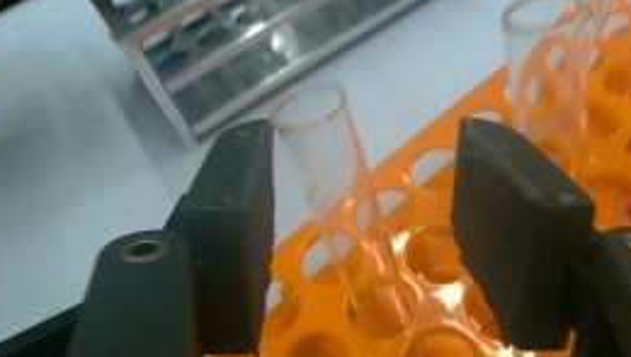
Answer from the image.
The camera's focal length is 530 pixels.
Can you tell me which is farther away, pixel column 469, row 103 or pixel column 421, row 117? Pixel column 421, row 117.
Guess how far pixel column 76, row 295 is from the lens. About 9.5 in.
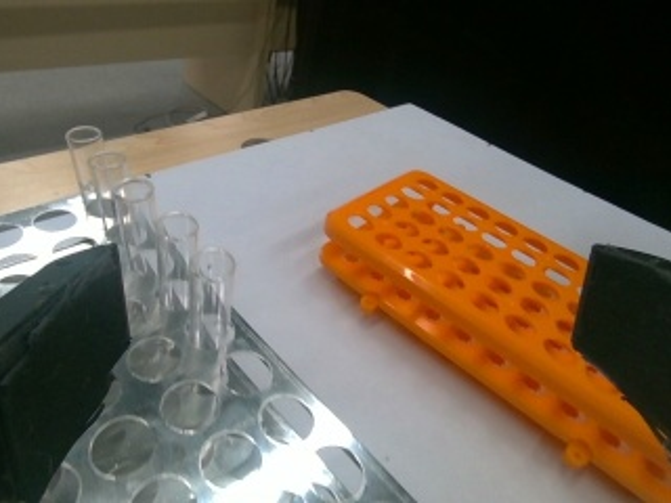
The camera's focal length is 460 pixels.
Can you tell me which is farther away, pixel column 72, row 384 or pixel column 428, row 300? Pixel column 428, row 300.
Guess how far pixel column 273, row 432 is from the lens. About 5.9 in.
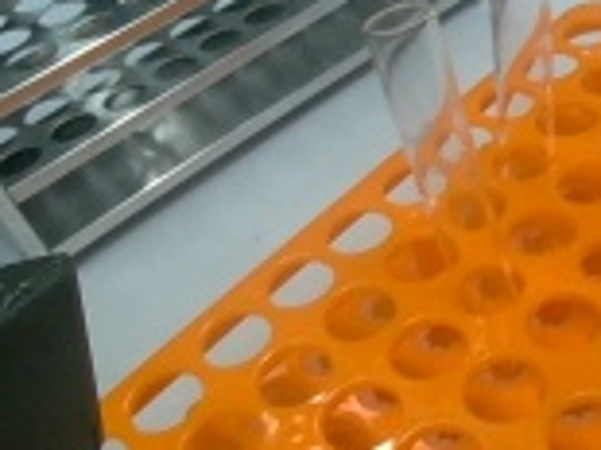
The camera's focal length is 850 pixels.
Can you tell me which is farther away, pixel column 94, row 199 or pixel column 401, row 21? Pixel column 94, row 199.
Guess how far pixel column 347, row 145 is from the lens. About 14.0 in.
